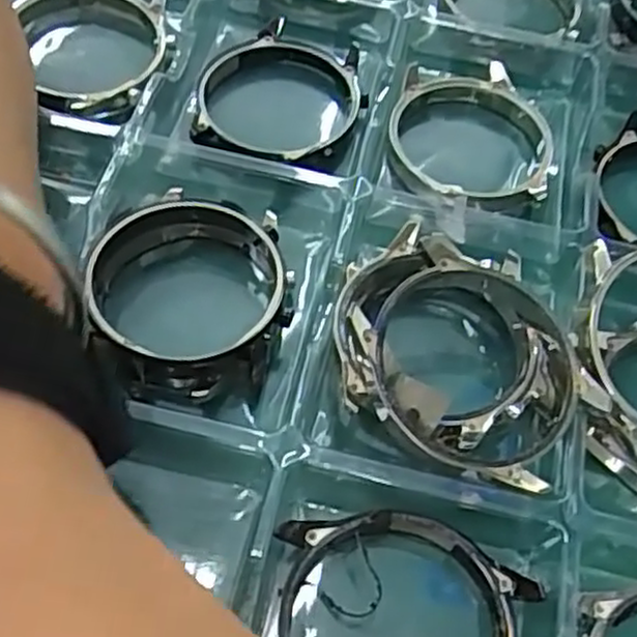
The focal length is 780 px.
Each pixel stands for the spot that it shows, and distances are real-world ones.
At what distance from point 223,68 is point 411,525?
0.142m

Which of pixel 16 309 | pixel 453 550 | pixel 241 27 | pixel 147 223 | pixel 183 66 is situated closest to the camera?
pixel 16 309

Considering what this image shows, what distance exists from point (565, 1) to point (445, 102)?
0.063 m

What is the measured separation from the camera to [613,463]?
0.567 ft

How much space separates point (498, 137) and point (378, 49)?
0.048 m

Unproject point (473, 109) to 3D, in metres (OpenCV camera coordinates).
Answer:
(0.047, -0.063, 0.236)

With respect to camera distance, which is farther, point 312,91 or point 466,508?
point 312,91

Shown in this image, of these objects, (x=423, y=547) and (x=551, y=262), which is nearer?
(x=423, y=547)

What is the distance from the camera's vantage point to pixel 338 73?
23.2cm

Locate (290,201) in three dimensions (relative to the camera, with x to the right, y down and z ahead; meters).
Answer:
(-0.008, -0.032, 0.212)

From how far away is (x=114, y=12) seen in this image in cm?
24.1

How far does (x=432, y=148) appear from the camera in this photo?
0.229 meters

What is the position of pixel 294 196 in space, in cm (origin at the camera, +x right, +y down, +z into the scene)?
(-0.6, -3.3, 21.0)

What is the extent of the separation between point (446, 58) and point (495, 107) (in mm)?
26

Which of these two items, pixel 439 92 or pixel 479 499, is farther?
pixel 439 92

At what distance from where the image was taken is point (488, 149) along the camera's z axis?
9.07 inches

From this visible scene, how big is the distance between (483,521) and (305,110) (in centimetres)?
13.9

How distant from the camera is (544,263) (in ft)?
0.674

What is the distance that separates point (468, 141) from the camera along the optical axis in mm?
230

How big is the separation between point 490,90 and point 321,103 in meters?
0.051

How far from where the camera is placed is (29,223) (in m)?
0.121

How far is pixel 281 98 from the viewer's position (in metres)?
0.242

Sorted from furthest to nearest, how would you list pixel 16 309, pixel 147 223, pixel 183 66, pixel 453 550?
pixel 183 66, pixel 147 223, pixel 453 550, pixel 16 309
